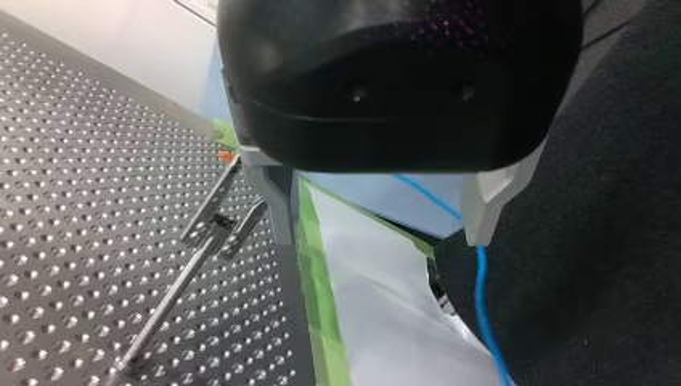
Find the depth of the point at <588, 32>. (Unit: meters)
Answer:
1.026
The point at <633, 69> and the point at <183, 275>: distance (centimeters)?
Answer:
70.5
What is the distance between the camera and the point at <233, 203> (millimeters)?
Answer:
560
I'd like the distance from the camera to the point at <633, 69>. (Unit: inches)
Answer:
27.8
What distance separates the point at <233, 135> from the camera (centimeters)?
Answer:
68.7
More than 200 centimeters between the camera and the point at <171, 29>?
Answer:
No.
